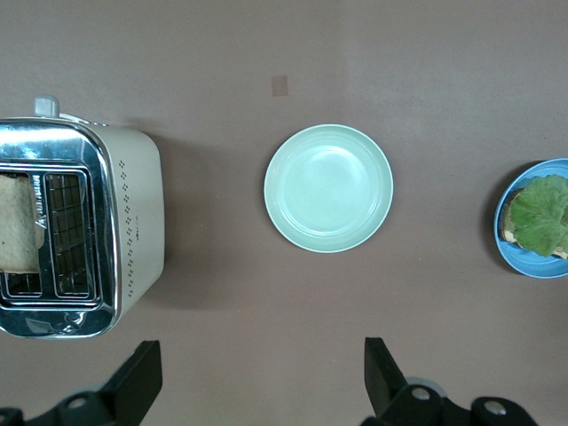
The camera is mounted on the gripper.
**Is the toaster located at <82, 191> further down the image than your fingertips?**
No.

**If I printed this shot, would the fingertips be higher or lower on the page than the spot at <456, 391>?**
The fingertips are higher in the shot.

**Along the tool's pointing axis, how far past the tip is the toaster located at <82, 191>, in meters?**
About 0.206m along the axis.

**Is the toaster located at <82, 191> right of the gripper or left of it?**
Left for the toaster located at <82, 191>.

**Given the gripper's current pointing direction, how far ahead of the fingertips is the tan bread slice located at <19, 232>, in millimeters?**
It's 204mm.

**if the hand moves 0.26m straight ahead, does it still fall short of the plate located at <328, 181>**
yes

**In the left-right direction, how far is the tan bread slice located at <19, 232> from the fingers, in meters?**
Roughly 0.278m to the left for the tan bread slice located at <19, 232>.

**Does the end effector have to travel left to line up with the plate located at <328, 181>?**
no

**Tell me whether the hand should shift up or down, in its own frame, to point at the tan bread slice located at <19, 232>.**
In the tool frame, the vertical direction toward the tan bread slice located at <19, 232> is up.

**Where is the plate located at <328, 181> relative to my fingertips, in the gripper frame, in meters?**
The fingertips will meet the plate located at <328, 181> after a gripper-frame move of 0.076m to the right, 0.084m up and 0.387m forward.

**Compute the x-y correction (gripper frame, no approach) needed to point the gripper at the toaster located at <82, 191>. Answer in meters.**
Aligning the claw with the toaster located at <82, 191> in the gripper's own frame takes 0.208m to the left and 0.072m up.

